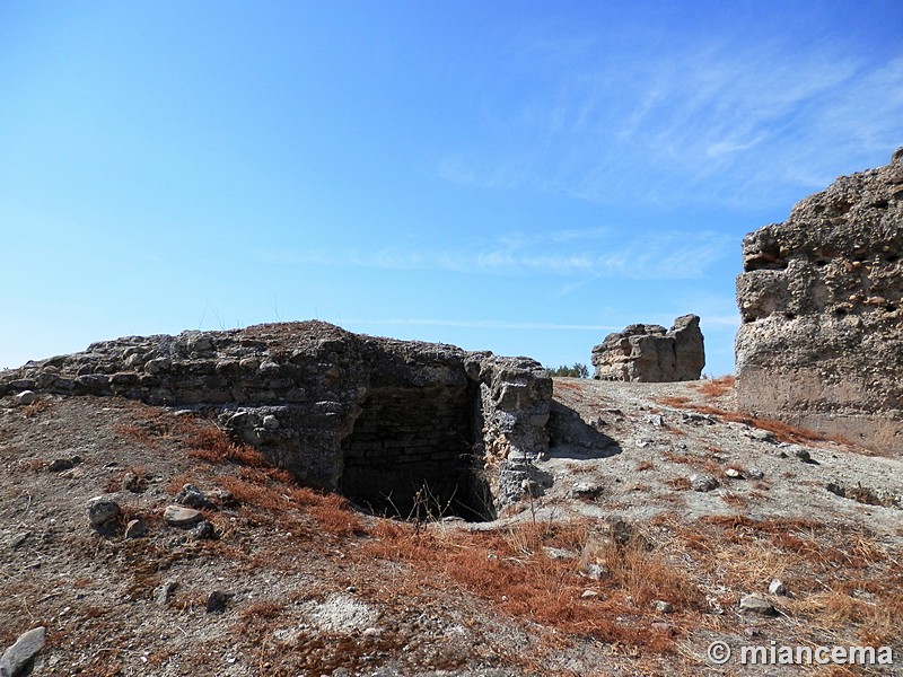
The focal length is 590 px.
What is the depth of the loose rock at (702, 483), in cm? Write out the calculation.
Opposite edges: (690, 483), (718, 483)
Real span ≈ 37.9 cm
Apparent span = 718 - 690 = 28 px
Distance = focal length * real span / apparent span = 590 * 37.9 / 28 = 798.6 cm
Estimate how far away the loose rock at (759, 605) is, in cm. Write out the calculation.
Opposite edges: (738, 604), (776, 610)
Real span ≈ 32.1 cm
Apparent span = sqrt((776 - 738)^2 + (610 - 604)^2) = 38 px
Distance = focal length * real span / apparent span = 590 * 32.1 / 38 = 498.4 cm
